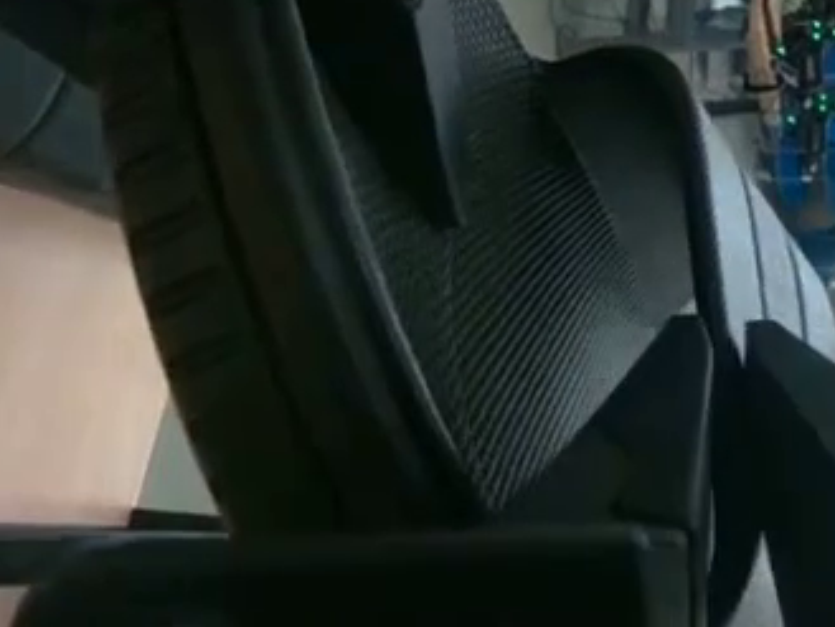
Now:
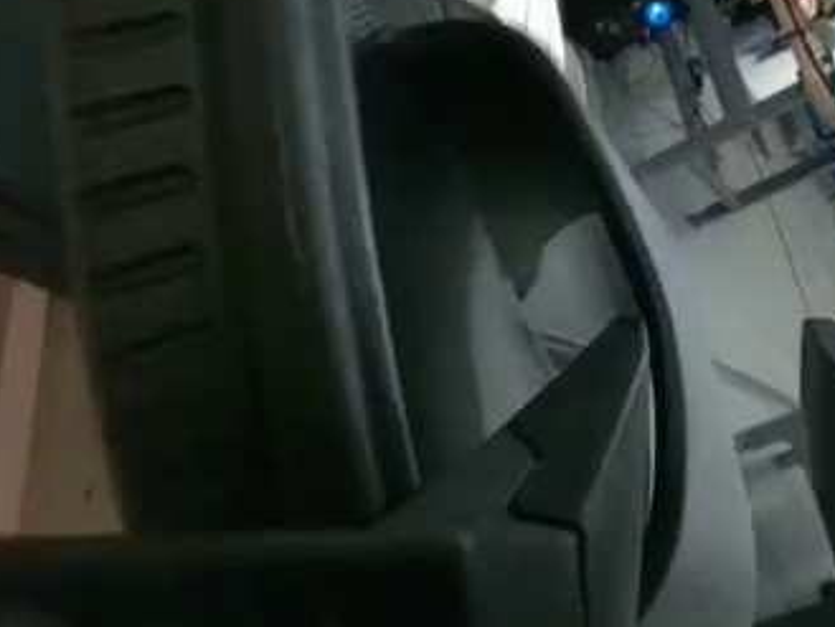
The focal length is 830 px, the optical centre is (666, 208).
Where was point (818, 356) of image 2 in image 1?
on the gripper
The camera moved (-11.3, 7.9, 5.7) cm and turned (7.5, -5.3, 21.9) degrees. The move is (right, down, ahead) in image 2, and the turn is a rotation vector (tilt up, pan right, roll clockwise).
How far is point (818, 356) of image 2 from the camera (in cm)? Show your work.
Same point in image 1: it moves with the camera, so can't triangulate
Depth by eye ≈ 9.3 cm
